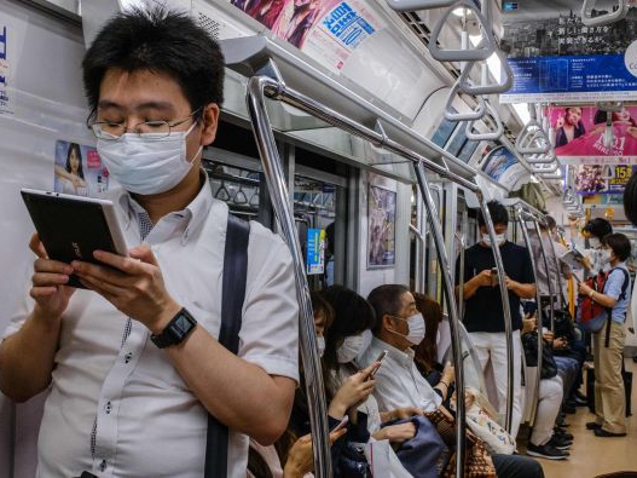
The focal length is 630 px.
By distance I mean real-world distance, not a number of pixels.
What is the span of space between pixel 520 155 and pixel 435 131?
1.27 meters

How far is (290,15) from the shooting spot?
11.4 ft

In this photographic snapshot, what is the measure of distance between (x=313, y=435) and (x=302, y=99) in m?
0.97

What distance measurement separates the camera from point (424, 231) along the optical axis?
18.3 ft

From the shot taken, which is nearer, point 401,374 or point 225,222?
point 225,222

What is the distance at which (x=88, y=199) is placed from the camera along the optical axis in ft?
3.44

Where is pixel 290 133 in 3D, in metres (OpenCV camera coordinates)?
(-0.14, -0.53, 3.20)

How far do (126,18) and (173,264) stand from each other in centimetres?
56

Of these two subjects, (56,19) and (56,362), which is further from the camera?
(56,19)

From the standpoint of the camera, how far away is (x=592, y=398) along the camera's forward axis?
22.8ft

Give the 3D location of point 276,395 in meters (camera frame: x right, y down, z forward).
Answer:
(-0.09, 0.32, 1.29)

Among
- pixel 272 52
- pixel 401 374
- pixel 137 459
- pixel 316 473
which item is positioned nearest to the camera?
pixel 137 459

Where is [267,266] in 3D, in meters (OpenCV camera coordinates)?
(-0.11, 0.06, 1.39)

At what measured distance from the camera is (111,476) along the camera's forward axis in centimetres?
124

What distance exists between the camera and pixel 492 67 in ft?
16.8

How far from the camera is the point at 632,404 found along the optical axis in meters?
7.17

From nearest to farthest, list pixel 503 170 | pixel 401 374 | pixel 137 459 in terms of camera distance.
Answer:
pixel 137 459 → pixel 401 374 → pixel 503 170

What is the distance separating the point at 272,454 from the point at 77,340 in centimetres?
95

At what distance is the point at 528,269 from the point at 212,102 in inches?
163

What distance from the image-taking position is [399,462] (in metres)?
2.38

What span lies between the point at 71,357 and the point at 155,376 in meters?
0.20

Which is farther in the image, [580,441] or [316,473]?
[580,441]

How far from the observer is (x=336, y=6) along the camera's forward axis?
149 inches
